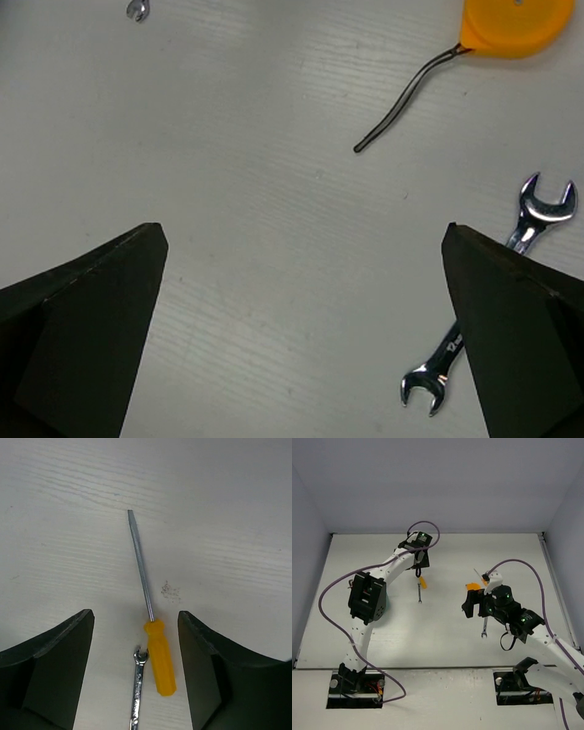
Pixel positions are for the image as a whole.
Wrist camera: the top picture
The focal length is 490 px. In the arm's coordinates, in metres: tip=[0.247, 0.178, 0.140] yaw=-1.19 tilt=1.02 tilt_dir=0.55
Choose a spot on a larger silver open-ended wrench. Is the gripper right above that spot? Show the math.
Larger silver open-ended wrench: at (541, 208)
Spot straight below the gripper: (368, 235)
Gap right in the picture ≈ 0.094 m
Gap up in the picture ≈ 0.013 m
Picture right, in the arm's axes = (cos(yaw), sin(yaw)) = (cos(-1.19), sin(-1.19)) = (0.372, -0.928)
Picture up, in the arm's axes = (-sin(yaw), cos(yaw)) = (0.928, 0.372)
Move = gap right × picture right + gap up × picture up = 0.094 × (0.372, -0.928) + 0.013 × (0.928, 0.372) = (0.047, -0.082) m
Target = tip + move = (0.247, 0.178) + (0.047, -0.082) = (0.294, 0.096) m
Distance to move = √(0.047² + (-0.082)²) = 0.095 m
Lined up (within 0.02 m)? 0.095 ≥ 0.02, so no
